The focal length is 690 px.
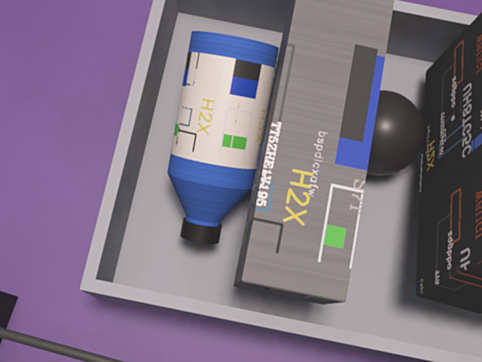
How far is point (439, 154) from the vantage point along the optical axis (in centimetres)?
50.0

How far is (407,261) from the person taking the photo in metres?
0.55

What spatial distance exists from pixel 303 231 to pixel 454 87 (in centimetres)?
17.1

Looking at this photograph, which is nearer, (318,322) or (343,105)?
(343,105)

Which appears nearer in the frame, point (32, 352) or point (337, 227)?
point (337, 227)

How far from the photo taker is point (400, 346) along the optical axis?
0.46 metres

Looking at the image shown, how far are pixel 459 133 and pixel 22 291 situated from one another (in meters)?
0.35

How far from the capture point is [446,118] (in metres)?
0.51

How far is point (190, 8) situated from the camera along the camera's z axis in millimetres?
587

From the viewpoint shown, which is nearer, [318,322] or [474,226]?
[474,226]

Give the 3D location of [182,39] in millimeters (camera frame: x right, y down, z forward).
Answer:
(-50, -121, 592)

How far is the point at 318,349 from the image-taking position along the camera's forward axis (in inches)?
21.06

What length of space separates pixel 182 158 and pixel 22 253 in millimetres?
159

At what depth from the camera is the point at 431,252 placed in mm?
469

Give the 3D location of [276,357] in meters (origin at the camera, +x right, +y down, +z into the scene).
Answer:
(0.027, 0.136, 0.532)

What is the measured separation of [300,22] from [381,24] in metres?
0.06

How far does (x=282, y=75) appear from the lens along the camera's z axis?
454mm
